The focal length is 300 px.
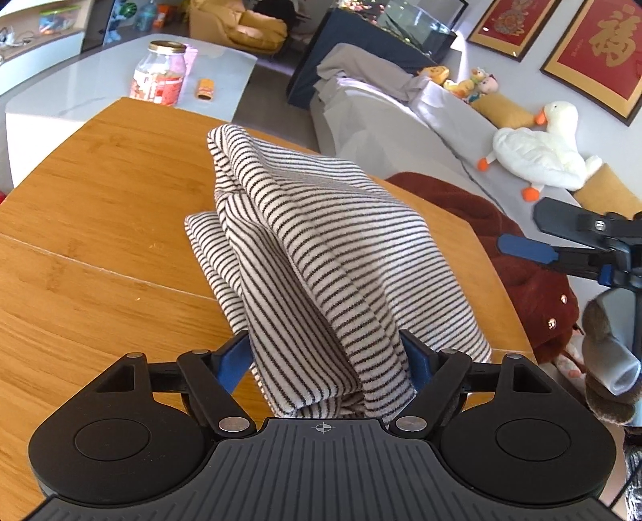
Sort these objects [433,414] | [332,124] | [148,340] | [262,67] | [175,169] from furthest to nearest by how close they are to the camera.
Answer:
[262,67] → [332,124] → [175,169] → [148,340] → [433,414]

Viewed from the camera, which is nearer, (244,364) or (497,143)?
(244,364)

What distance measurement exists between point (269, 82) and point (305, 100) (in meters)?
0.53

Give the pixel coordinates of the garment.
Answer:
[321, 240]

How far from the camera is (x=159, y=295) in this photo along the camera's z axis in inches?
6.18

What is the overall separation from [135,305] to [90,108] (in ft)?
1.82

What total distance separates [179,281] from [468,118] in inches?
66.08

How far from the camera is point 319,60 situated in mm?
1817

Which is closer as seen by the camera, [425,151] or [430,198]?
[430,198]

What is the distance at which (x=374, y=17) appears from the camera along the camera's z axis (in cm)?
166.8

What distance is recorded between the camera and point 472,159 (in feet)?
4.10

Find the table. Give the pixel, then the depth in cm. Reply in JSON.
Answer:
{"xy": [100, 192], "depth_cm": 17.8}

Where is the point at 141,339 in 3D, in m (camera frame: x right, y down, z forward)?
(-0.096, 0.039, 0.135)

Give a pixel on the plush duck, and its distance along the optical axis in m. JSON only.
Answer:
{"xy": [541, 152], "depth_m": 0.897}

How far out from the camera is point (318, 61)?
71.72 inches

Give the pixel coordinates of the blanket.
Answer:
(361, 247)

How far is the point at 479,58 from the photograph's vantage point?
1.55 meters

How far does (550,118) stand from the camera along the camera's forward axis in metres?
0.98

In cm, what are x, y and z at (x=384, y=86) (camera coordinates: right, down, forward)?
(41.8, -121.1, 174.9)

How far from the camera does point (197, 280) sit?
0.18m

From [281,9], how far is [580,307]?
363.4 cm
